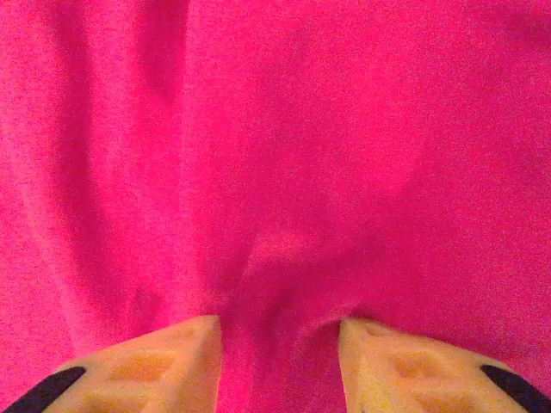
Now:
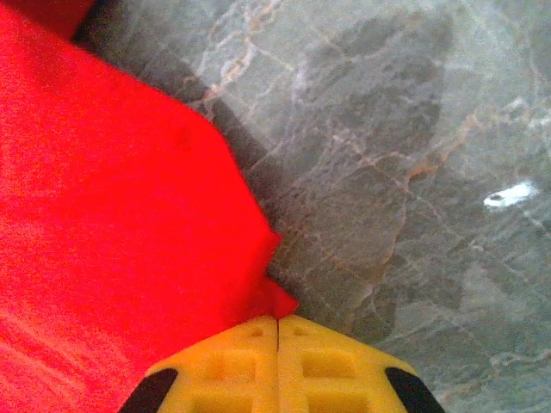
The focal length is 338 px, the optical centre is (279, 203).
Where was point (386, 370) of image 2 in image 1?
on the gripper
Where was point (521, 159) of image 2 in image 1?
out of view
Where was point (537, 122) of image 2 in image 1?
out of view
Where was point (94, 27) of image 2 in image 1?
out of view
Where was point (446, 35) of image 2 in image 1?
out of view
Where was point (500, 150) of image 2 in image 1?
out of view
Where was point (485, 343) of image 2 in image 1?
out of view
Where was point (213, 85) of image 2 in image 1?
out of view
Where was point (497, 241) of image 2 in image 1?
out of view
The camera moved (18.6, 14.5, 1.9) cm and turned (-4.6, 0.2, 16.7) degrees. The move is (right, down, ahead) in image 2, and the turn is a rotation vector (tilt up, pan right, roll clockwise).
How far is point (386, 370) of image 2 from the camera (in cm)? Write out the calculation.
Match in image 1: it moves with the camera, so can't triangulate
Depth by eye: about 6.2 cm
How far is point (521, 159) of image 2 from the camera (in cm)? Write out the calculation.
Match in image 1: out of view, so can't triangulate
Depth by eye: about 6.6 cm
